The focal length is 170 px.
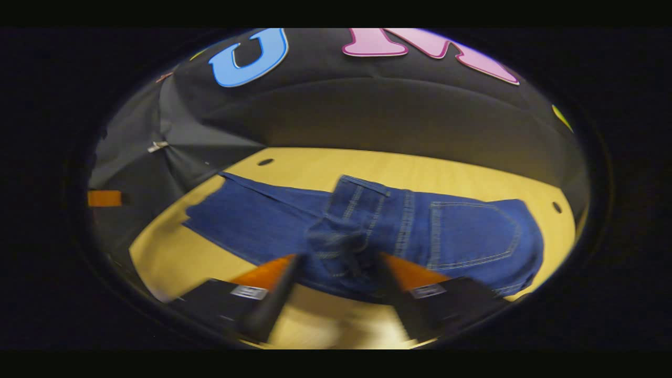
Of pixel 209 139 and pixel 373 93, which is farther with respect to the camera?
pixel 209 139

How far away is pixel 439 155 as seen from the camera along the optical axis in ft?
1.130

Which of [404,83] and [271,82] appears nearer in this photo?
[404,83]

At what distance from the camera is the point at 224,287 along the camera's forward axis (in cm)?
6.1

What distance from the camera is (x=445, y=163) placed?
0.335m

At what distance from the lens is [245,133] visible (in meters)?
0.481

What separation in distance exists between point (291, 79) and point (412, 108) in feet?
0.973

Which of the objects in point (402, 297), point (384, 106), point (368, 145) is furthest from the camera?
point (368, 145)

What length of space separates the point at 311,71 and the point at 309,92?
6.5cm

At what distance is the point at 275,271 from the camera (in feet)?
0.338

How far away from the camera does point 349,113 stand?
13.78 inches

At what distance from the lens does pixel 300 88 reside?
0.333 m

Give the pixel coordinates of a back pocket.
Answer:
(473, 235)

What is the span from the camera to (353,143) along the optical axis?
43.0cm

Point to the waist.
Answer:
(368, 220)

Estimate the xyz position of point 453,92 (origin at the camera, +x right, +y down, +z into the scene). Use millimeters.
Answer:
(222, -218, 204)

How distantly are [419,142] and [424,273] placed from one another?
0.341 m

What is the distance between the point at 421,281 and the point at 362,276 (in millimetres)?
63

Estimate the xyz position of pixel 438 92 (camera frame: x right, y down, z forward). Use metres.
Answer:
(0.194, -0.217, 0.220)
